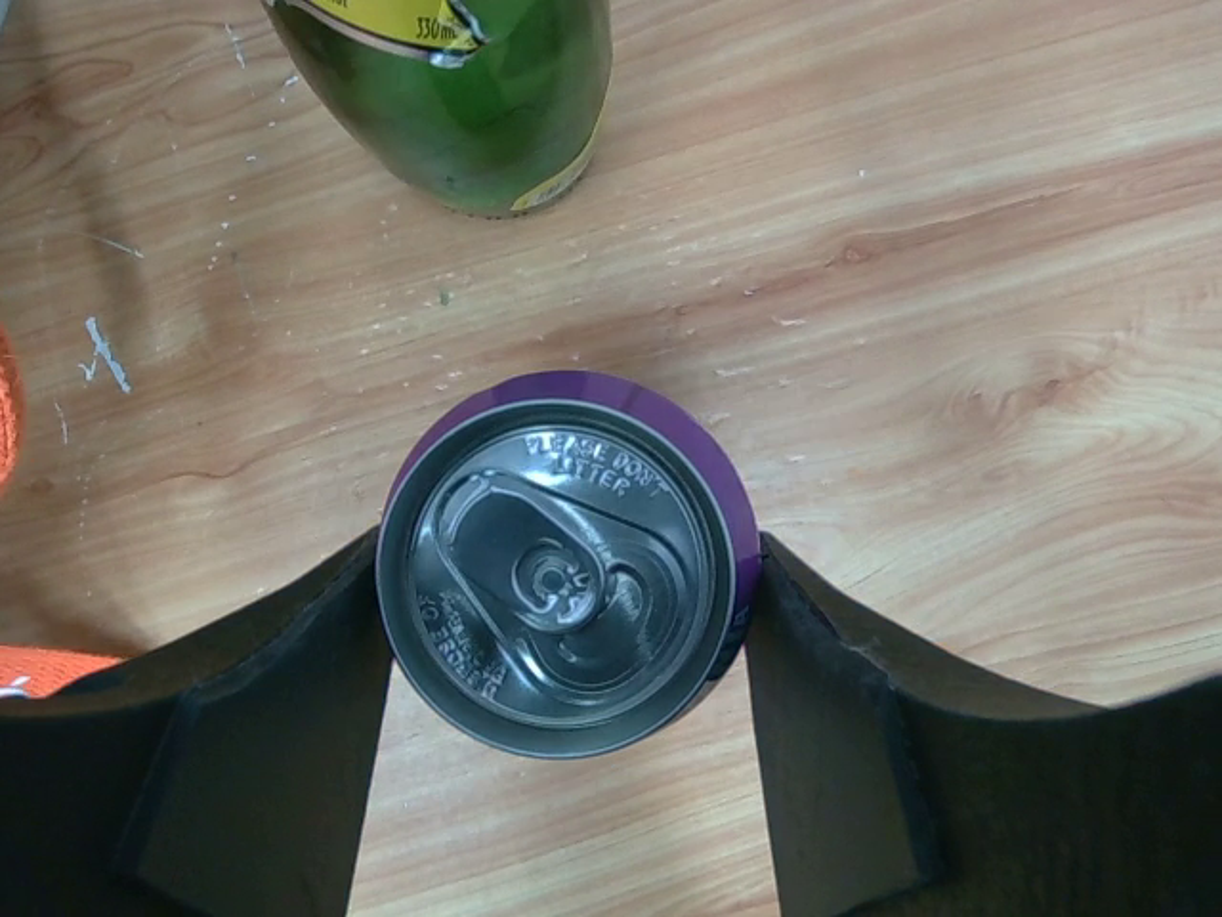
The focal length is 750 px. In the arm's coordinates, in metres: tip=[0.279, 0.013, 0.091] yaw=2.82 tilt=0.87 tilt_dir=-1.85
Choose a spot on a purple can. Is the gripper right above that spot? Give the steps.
Purple can: at (569, 543)
Going straight down, the gripper lands at: (573, 551)
Error right in the image ≈ 0.002 m
Error up in the image ≈ 0.006 m
Image right, in the arm's axes = (cos(yaw), sin(yaw)) = (cos(2.82), sin(2.82)) = (-0.949, 0.316)
Image up, in the arm's axes = (-sin(yaw), cos(yaw)) = (-0.316, -0.949)
Move = error right · image right + error up · image up = 0.002 · (-0.949, 0.316) + 0.006 · (-0.316, -0.949) = (-0.004, -0.005) m
Target = tip + move = (0.279, 0.013) + (-0.004, -0.005) = (0.275, 0.008) m
Length of the move = √((-0.004)² + (-0.005)²) = 0.006 m
Lined up (within 0.02 m)? 0.006 < 0.02, so yes
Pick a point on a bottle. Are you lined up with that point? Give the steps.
Bottle: at (478, 96)
Going straight down, the gripper lands at: (573, 551)
Error right in the image ≈ -0.018 m
Error up in the image ≈ 0.085 m
Image right, in the arm's axes = (cos(yaw), sin(yaw)) = (cos(2.82), sin(2.82)) = (-0.949, 0.316)
Image up, in the arm's axes = (-sin(yaw), cos(yaw)) = (-0.316, -0.949)
Move = error right · image right + error up · image up = -0.018 · (-0.949, 0.316) + 0.085 · (-0.316, -0.949) = (-0.010, -0.086) m
Target = tip + move = (0.279, 0.013) + (-0.010, -0.086) = (0.269, -0.073) m
Length of the move = √((-0.010)² + (-0.086)²) = 0.087 m
Lined up (within 0.02 m)? 0.087 ≥ 0.02, so no
